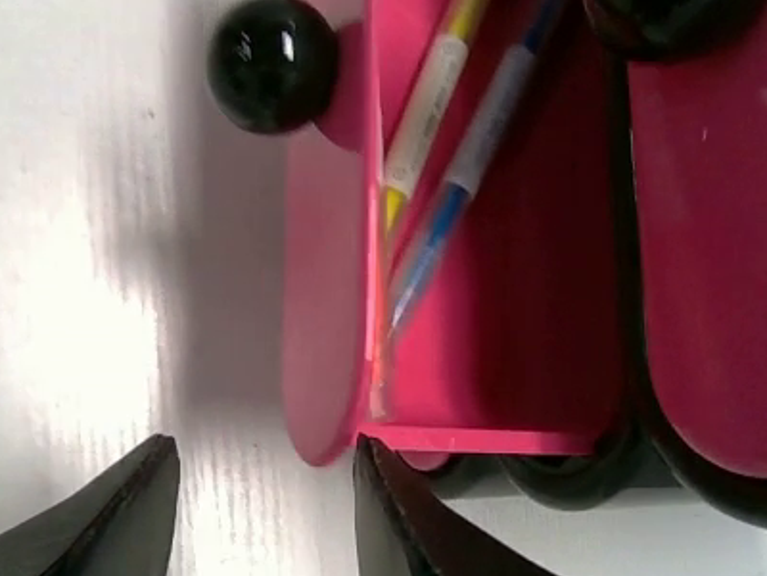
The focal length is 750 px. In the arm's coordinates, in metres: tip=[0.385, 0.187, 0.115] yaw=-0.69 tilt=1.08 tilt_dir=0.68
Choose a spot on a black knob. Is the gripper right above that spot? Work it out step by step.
Black knob: pixel (271, 64)
Spot straight below the gripper: (163, 467)
Gap right in the image ≈ -0.001 m
Gap up in the image ≈ 0.082 m
Image right, in the arm's axes = (cos(yaw), sin(yaw)) = (cos(-0.69), sin(-0.69)) = (0.771, -0.637)
Image up, in the arm's axes = (-sin(yaw), cos(yaw)) = (0.637, 0.771)
Move = gap right · image right + gap up · image up = -0.001 · (0.771, -0.637) + 0.082 · (0.637, 0.771) = (0.051, 0.064) m
Target = tip + move = (0.385, 0.187) + (0.051, 0.064) = (0.436, 0.251) m
Length of the move = √(0.051² + 0.064²) = 0.082 m
Lined up (within 0.02 m)? 0.082 ≥ 0.02, so no
